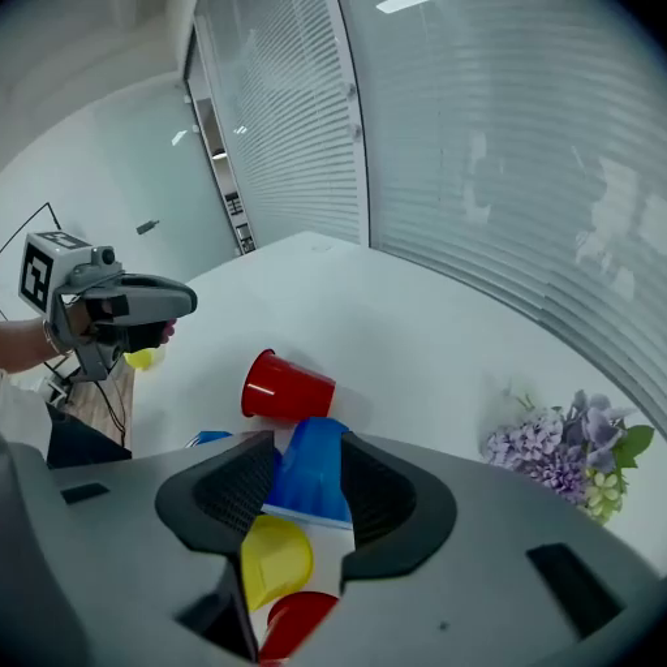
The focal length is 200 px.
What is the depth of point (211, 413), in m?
0.223
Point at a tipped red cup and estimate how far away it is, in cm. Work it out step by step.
Location: (284, 388)
Edge pixels: (245, 380), (332, 397)
Size in pixels = √((332 − 245)² + (397 − 380)²) = 89 px
Actual size ≈ 7.7 cm
Depth = focal length × actual size / size in pixels = 200 × 7.7 / 89 = 17.3 cm
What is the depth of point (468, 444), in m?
0.146
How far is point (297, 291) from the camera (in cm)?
38.6
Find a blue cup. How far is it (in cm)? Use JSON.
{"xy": [309, 485], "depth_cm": 10.8}
